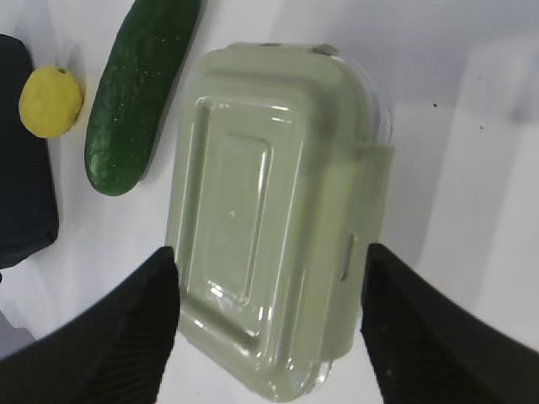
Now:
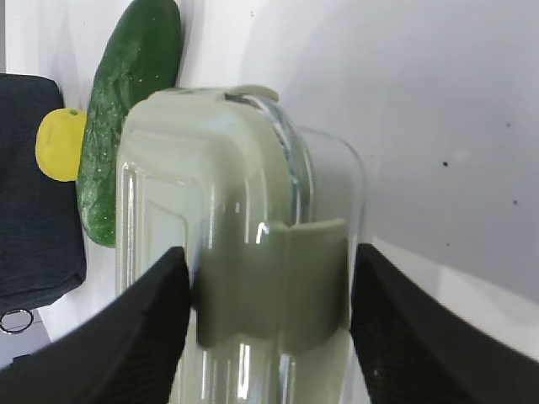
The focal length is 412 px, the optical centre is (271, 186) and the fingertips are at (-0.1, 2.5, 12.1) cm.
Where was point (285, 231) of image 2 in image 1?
[365, 147]
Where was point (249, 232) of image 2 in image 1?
[338, 147]
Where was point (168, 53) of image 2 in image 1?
[189, 18]
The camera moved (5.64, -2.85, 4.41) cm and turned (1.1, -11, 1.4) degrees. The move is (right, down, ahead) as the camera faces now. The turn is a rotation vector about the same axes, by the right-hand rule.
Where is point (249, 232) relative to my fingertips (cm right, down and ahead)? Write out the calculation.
Same point in image 1: (338, 147)
Lens distortion: small
Without the rotation = (338, 147) rotated by (-1.1, 11, -1.4) degrees = (422, 150)
Disparity in x = 422 - 249 = 173 px
Pixels from centre = 422 - 271 = 151 px
Depth = (focal length × move right - pixels from centre × move ahead) / disparity = (412 × 5.64 - 151 × 4.41) / 173 = (2323.68 - 665.91) / 173 = 1657.77 / 173 = 9.6 cm
Right of the camera = (x - centre x) × depth / focal length = (249 - 271) × 9.6 / 412 = -0.5 cm
Down from the camera = (y - centre y) × depth / focal length = (232 - 186) × 9.6 / 412 = 1.1 cm
From the fingertips = (right, down, depth) - fingertips = (-0.5, 1.1, 9.6) - (-0.1, 2.5, 12.1) = (-0.4, -1.4, -2.5) cm
Would the fingertips close on that exact spot? no
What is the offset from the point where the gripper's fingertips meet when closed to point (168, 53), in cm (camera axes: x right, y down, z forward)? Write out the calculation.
Same point in image 1: (189, 18)
Lens distortion: small
Without the rotation = (189, 18) rotated by (-1.1, 11, -1.4) degrees = (266, 31)
Disparity in x = 266 - 168 = 98 px
Pixels from centre = 266 - 271 = -5 px
Depth = (focal length × move right - pixels from centre × move ahead) / disparity = (412 × 5.64 - (-5) × 4.41) / 98 = (2323.68 - (-22.05)) / 98 = 2345.73 / 98 = 23.9 cm
Right of the camera = (x - centre x) × depth / focal length = (168 - 271) × 23.9 / 412 = -6.0 cm
Down from the camera = (y - centre y) × depth / focal length = (53 - 186) × 23.9 / 412 = -7.7 cm
From the fingertips = (right, down, depth) - fingertips = (-6.0, -7.7, 23.9) - (-0.1, 2.5, 12.1) = (-5.9, -10.2, 11.8) cm
Would the fingertips close on that exact spot? no
